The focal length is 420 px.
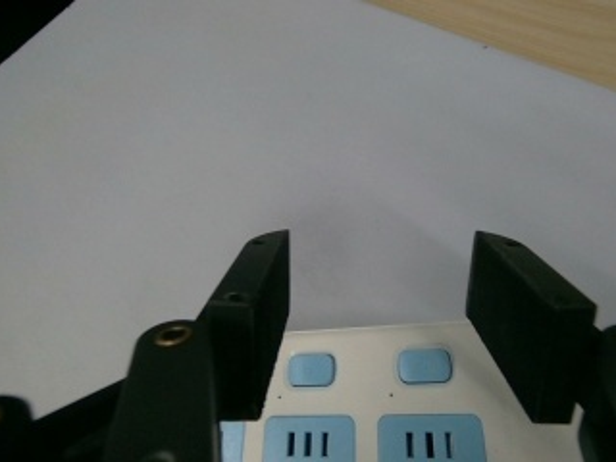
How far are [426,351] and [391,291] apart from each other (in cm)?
4.6

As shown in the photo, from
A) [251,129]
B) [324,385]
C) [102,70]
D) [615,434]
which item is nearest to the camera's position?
[615,434]

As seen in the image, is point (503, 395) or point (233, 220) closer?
point (503, 395)

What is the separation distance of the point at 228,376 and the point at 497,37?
238 mm

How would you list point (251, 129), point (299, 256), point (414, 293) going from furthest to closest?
1. point (251, 129)
2. point (299, 256)
3. point (414, 293)

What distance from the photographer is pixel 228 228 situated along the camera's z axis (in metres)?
0.24

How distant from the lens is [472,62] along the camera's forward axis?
226 millimetres

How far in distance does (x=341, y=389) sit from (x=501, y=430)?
0.176ft

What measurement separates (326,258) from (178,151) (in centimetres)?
13.8

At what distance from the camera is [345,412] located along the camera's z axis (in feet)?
0.47

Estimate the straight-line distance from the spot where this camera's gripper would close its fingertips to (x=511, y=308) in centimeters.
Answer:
3.9

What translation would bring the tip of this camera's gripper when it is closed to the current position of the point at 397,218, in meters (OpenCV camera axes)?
(0.027, -0.015, 0.090)

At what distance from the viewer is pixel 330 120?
0.24m

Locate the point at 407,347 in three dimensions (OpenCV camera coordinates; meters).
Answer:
(0.036, 0.042, 0.147)

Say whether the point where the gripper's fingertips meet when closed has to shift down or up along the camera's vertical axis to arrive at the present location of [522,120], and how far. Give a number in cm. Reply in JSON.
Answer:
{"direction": "up", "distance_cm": 6.3}

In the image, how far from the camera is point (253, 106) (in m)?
0.27

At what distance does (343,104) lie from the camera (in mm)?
246

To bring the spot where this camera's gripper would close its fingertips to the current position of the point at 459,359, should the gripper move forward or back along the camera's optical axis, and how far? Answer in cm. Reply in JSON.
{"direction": "forward", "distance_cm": 2.8}

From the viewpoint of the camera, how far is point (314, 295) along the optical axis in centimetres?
20.1

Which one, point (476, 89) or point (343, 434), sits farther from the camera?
point (476, 89)

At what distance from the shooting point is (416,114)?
22.4 centimetres

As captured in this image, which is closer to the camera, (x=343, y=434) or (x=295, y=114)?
(x=343, y=434)

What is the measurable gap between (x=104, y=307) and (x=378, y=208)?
0.541 feet

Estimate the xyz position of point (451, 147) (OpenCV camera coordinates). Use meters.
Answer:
(0.073, -0.043, 0.208)

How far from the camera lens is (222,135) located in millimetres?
273

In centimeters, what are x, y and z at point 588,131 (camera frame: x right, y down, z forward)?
(13.0, -4.6, 18.4)

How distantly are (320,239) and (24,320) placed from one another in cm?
19.3
